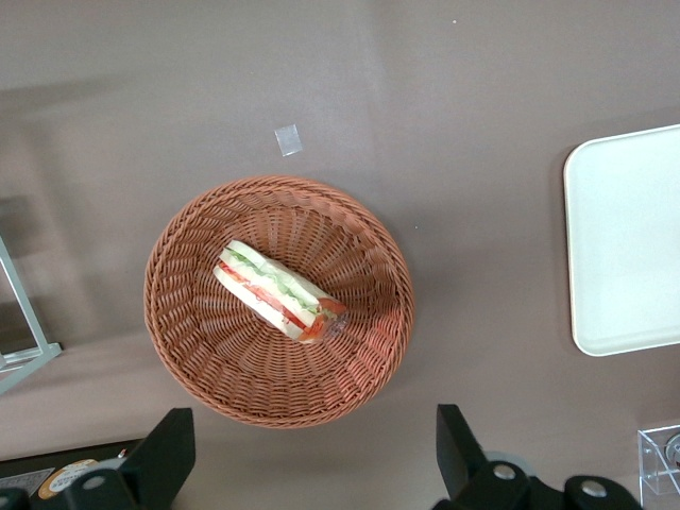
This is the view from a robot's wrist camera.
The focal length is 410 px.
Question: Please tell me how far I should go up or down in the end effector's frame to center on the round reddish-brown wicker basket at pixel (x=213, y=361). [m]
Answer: 0.126 metres down

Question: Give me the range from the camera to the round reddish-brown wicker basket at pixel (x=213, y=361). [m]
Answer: ~0.503 metres

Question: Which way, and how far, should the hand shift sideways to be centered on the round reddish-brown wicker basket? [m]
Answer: 0.145 metres left

